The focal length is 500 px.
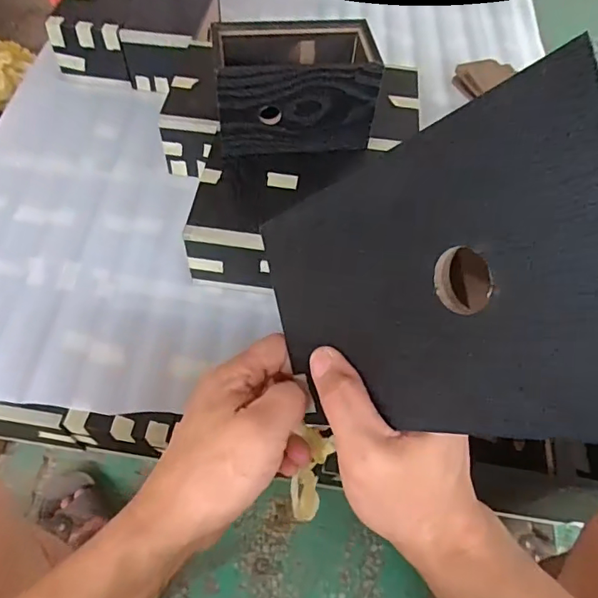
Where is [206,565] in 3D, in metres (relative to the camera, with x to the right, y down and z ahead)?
(-0.144, 0.413, 0.775)

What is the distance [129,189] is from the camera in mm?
844

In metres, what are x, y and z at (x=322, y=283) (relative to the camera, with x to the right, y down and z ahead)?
(0.014, -0.009, 0.288)

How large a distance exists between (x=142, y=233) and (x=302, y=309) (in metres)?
0.544

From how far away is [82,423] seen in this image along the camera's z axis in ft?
2.075

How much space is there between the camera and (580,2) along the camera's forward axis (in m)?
2.176

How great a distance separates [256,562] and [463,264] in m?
0.724

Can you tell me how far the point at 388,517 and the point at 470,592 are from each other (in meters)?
0.058

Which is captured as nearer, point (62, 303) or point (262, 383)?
point (262, 383)

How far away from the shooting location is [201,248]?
0.673 metres

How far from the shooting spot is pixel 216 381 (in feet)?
0.994

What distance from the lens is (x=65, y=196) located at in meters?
0.824

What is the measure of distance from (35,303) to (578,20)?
8.383ft

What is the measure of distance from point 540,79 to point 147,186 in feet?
2.524

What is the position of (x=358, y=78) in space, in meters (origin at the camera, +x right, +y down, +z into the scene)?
(0.078, -0.287, 0.650)

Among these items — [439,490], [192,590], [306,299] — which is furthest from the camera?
[192,590]

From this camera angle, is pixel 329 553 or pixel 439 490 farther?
pixel 329 553

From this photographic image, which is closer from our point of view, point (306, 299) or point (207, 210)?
point (306, 299)

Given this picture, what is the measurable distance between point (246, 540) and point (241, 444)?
611 millimetres

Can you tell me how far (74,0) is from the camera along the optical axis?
0.952m

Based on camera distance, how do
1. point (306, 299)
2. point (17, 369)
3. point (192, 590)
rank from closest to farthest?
1. point (306, 299)
2. point (17, 369)
3. point (192, 590)

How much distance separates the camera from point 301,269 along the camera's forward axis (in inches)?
11.96

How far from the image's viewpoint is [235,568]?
772 mm
